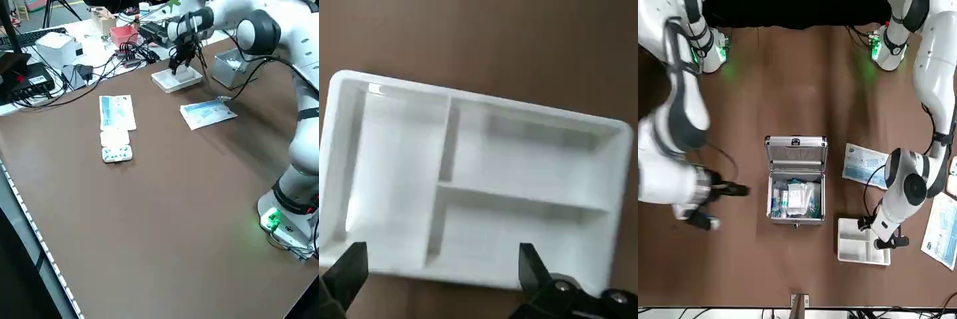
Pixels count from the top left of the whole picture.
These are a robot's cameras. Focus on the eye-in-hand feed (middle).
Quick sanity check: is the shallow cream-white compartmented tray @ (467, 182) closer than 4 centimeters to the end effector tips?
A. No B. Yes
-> A. No
